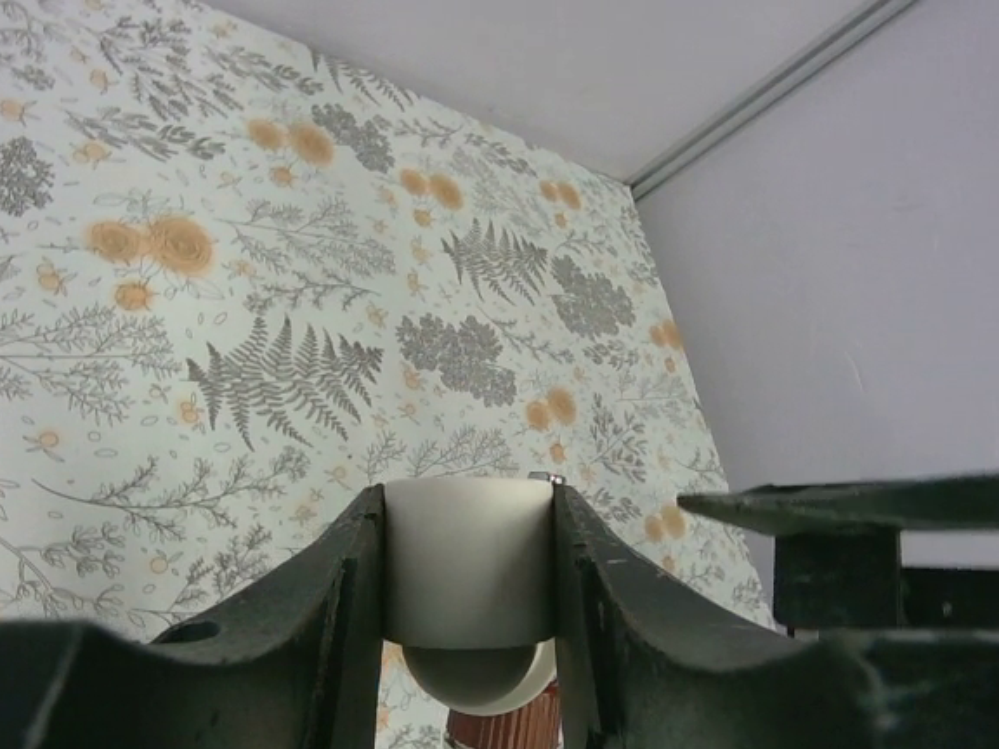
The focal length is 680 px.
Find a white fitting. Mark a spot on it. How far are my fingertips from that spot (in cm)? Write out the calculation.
Where the fingertips would meet: pixel (472, 508), depth ≈ 14.9 cm
White fitting: pixel (469, 559), depth ≈ 12.5 cm
Ahead = object depth - fingertip depth = 12.5 - 14.9 = -2.4 cm
Right of the fingertips ≈ 0.0 cm
Down from the fingertips ≈ 0.6 cm
Straight-line distance = sqrt(ahead^2 + right^2 + down^2) = sqrt((-2.4)^2 + 0.0^2 + 0.6^2) = 2.5 cm
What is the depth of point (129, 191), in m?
0.447
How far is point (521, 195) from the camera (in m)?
0.756
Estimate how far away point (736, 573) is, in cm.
76.8
